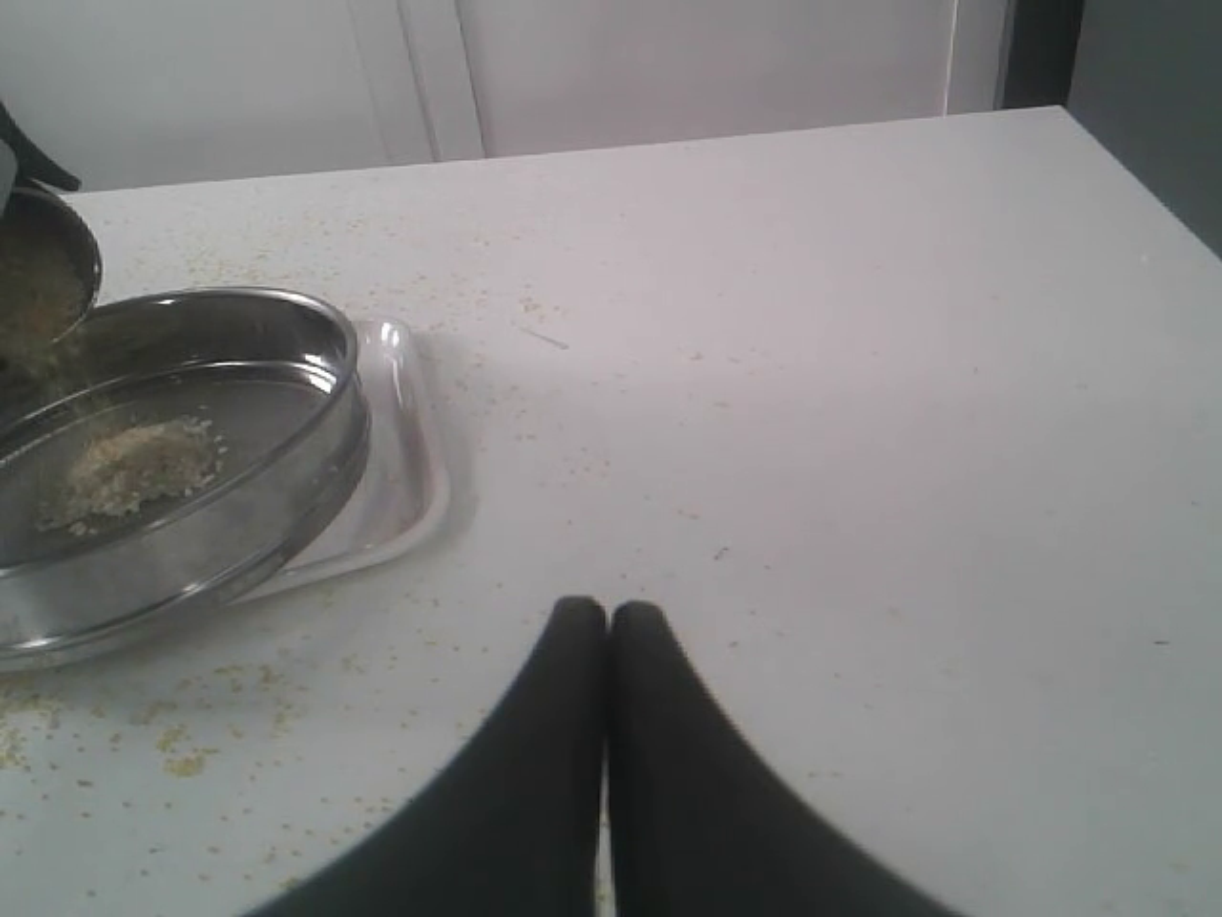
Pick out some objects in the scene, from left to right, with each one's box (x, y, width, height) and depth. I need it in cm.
1. round metal pan: [0, 288, 369, 383]; 45.8 cm
2. clear plastic tray: [239, 319, 212, 283]; 39.8 cm

